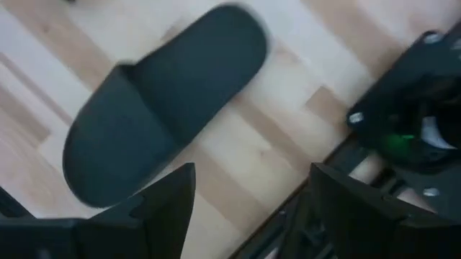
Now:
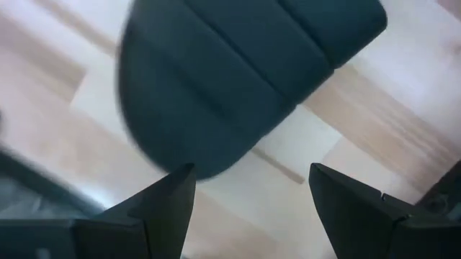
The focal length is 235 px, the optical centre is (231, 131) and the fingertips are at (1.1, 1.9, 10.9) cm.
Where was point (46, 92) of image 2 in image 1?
[21, 141]
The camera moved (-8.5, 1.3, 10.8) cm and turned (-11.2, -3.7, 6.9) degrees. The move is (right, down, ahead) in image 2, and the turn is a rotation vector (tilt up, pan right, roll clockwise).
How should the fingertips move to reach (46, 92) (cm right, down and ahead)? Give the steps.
Same point in image 1: (21, 141)
Lens distortion: small
Corrected for the turn = (21, 141) rotated by (11.2, 3.7, -6.9) degrees = (47, 119)
Parallax in y = 119 − 92 = 27 px
Pixels from centre = 119 − 131 = -12 px
Depth = (focal length × move down − pixels from centre × move ahead) ÷ parallax = (235 × 1.3 − (-12) × 10.8) ÷ 27 = (305.5 − (-129.6)) ÷ 27 = 435.1 ÷ 27 = 16.1 cm
Right of the camera = (x − centre x) × depth ÷ focal length = (46 − 231) × 16.1 ÷ 235 = -12.7 cm
Down from the camera = (y − centre y) × depth ÷ focal length = (92 − 131) × 16.1 ÷ 235 = -2.7 cm
From the fingertips = (right, down, depth) − fingertips = (-12.7, -2.7, 16.1) − (1.1, 1.9, 10.9) = (-13.8, -4.6, 5.2) cm
Would closing now pinch that exact spot? no
